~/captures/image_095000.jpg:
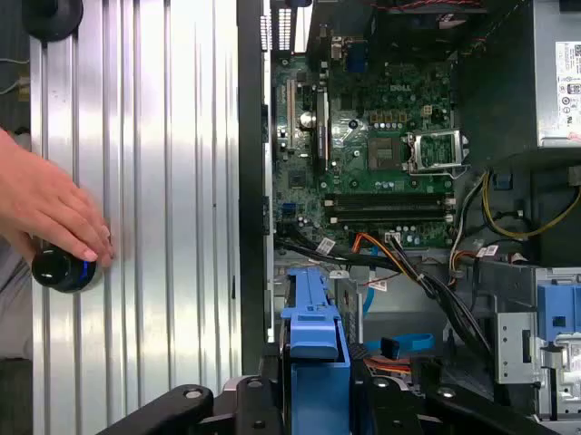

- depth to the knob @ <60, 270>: 405 millimeters
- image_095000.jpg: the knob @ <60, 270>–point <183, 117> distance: 235 millimeters
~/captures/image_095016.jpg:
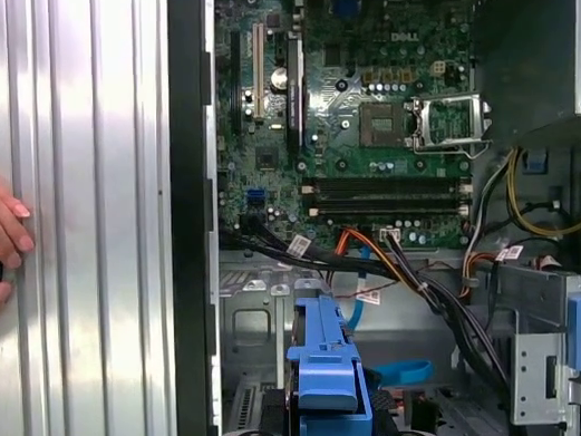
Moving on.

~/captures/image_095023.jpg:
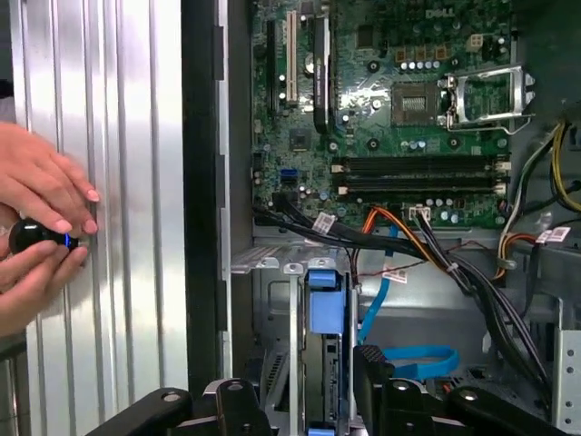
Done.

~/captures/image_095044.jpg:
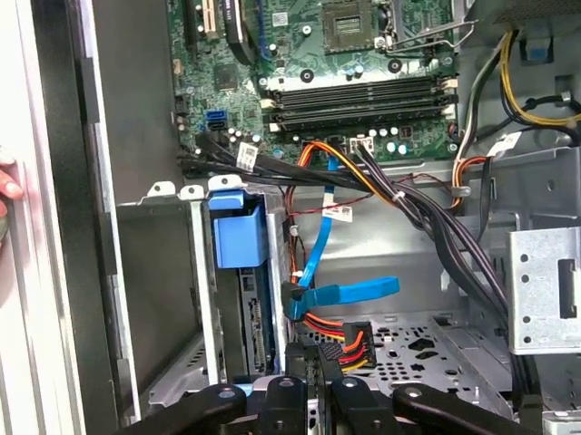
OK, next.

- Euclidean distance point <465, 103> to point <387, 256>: 149 millimeters
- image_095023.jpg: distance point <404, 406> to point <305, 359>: 137 millimeters
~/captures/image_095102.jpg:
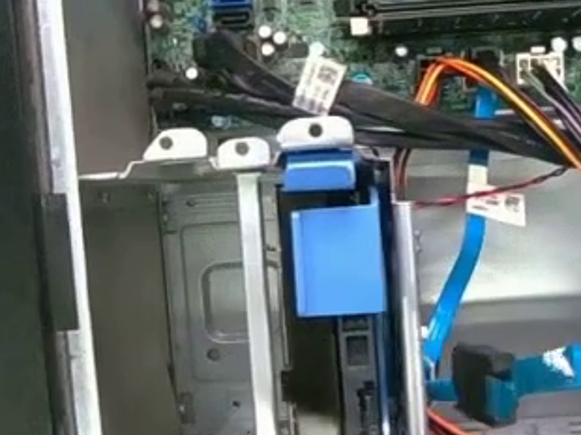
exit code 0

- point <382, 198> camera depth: 189 millimeters
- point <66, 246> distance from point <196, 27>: 168 millimeters
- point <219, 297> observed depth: 336 millimeters
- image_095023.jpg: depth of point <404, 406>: 102 millimeters
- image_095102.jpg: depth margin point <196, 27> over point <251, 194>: 135 millimeters
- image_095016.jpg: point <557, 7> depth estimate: 309 millimeters
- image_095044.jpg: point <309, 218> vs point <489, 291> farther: Point <309, 218>
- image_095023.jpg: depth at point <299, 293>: 230 millimeters
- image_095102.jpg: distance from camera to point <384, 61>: 311 millimeters
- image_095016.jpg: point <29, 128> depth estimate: 433 millimeters
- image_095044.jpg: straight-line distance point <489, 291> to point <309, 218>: 168 millimeters
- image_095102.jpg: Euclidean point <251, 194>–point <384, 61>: 150 millimeters
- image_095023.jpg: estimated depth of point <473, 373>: 353 millimeters
